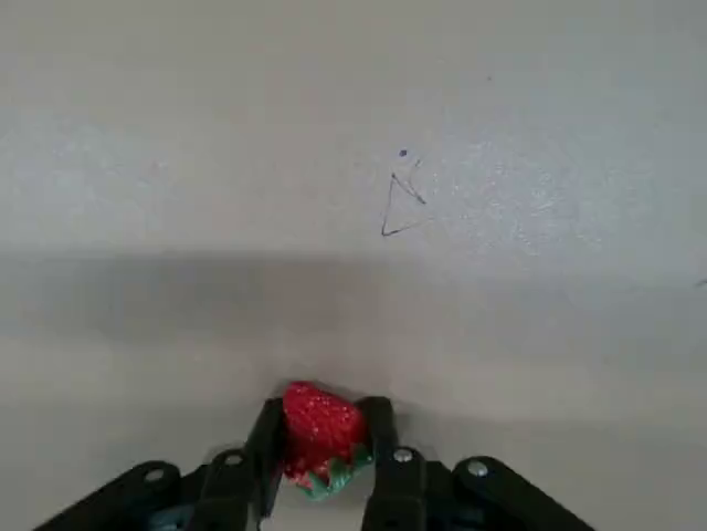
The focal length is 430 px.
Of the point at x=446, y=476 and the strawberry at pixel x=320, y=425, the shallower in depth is the point at x=446, y=476.
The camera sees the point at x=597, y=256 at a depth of 15.0 centimetres.
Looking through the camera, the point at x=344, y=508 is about 15.5 centimetres away.
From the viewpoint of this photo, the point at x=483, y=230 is 15.0 centimetres away.
